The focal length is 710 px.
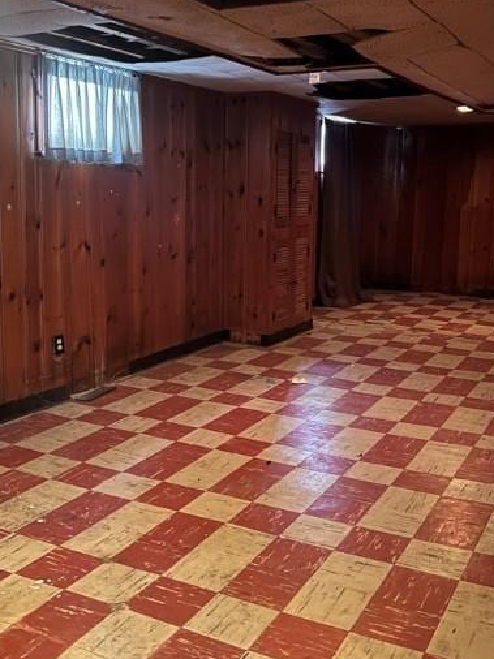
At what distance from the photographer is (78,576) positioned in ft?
8.45

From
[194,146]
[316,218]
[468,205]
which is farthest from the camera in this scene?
[468,205]

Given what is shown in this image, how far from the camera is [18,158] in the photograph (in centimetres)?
400

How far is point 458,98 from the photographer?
5.30 metres

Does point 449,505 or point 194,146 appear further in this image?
point 194,146

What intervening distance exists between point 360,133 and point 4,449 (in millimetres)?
6843

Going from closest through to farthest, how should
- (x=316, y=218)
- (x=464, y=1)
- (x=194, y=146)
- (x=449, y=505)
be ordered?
(x=464, y=1) < (x=449, y=505) < (x=194, y=146) < (x=316, y=218)

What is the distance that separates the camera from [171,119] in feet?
17.2

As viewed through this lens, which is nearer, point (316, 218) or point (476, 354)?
point (476, 354)

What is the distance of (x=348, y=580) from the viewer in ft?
8.51

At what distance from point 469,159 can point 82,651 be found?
7.84m

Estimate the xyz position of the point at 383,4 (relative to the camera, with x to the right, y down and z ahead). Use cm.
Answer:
(52, -123, 264)

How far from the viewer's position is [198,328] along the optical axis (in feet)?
19.4

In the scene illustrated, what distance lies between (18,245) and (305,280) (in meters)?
3.11

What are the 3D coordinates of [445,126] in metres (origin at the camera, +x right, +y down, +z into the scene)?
(2.41, -2.47, 8.56)

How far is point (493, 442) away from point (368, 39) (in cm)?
223

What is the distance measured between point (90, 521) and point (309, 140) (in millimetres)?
4401

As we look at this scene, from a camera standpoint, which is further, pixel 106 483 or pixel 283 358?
pixel 283 358

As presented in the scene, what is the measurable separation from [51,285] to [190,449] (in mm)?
1409

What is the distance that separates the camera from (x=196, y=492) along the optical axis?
10.7ft

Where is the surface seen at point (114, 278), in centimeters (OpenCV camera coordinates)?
(-92, -36, 487)

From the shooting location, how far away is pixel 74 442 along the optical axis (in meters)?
3.84

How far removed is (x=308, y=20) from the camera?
2870 mm
